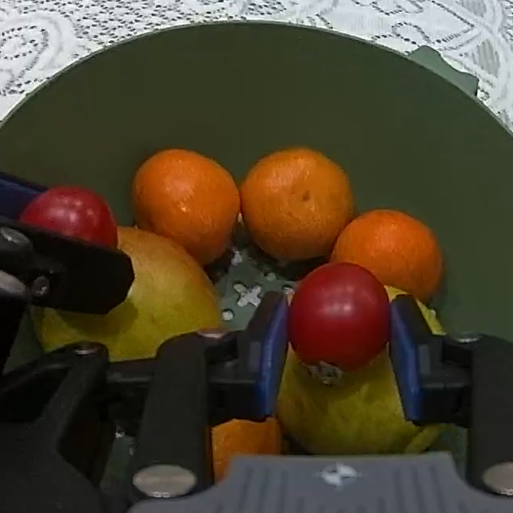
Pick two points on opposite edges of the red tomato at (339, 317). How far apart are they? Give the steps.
True size ≈ 2.6 cm
Edges: (339, 262), (339, 367)
Size in pixels = 367 - 262 = 105 px
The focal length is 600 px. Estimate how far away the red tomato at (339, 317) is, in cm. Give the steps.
Distance from the camera = focal length * true size / size in pixels = 600 * 2.6 / 105 = 14.9 cm
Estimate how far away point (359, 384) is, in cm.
16.4
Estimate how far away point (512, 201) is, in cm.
20.9
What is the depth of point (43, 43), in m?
0.326
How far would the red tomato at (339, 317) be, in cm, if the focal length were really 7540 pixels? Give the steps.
Distance from the camera = focal length * true size / size in pixels = 7540 * 2.6 / 105 = 186.7 cm
